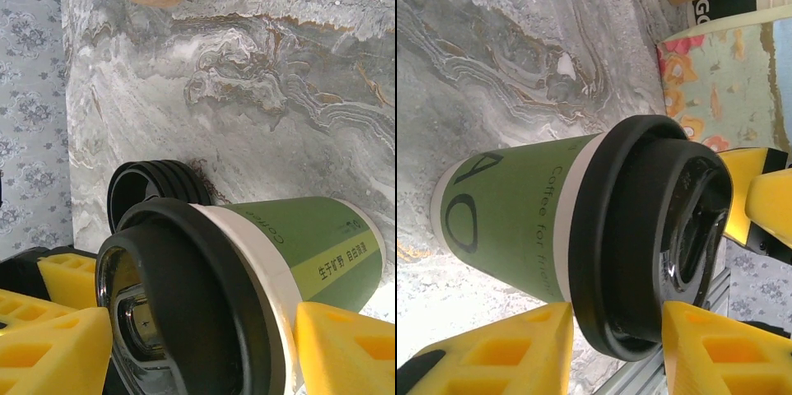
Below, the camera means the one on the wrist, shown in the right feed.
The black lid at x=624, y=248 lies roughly 2.3 cm from the fingertips.
